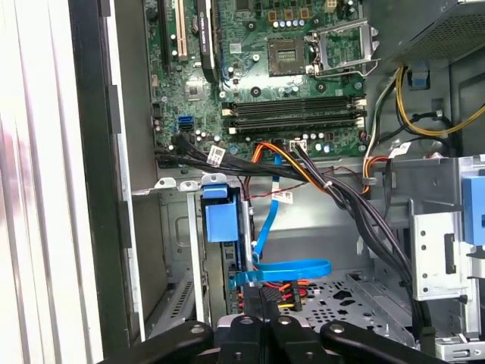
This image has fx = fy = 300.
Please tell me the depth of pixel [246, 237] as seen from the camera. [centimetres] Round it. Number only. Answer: 22
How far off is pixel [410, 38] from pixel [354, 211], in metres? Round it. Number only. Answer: 0.16
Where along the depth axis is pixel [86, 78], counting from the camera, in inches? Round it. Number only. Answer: 7
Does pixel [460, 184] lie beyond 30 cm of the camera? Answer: Nope.
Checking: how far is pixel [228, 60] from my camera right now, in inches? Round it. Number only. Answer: 14
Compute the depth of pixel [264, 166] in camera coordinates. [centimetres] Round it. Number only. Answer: 29
